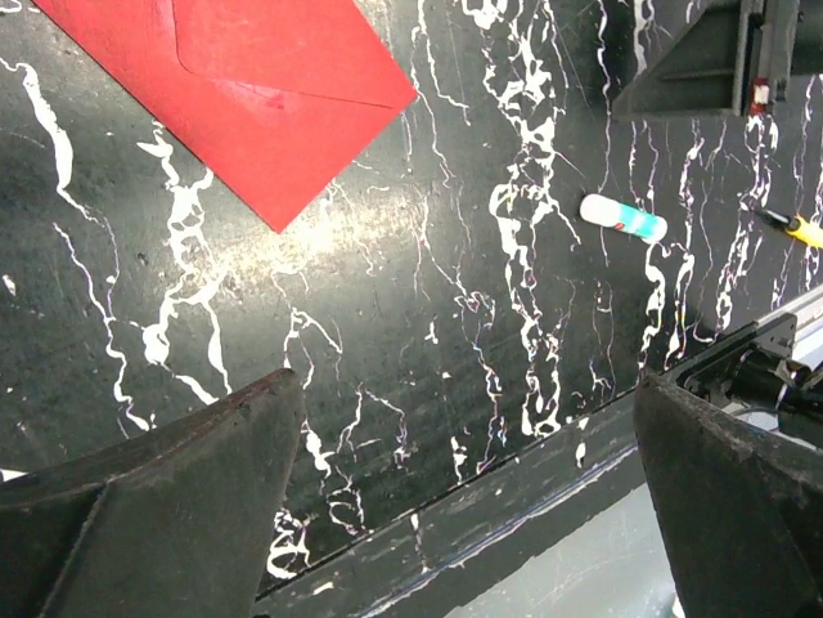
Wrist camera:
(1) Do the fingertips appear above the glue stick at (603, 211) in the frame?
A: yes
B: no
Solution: B
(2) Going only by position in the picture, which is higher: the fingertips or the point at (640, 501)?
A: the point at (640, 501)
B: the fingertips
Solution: B
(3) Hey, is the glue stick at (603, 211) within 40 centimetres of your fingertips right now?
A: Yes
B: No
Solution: A
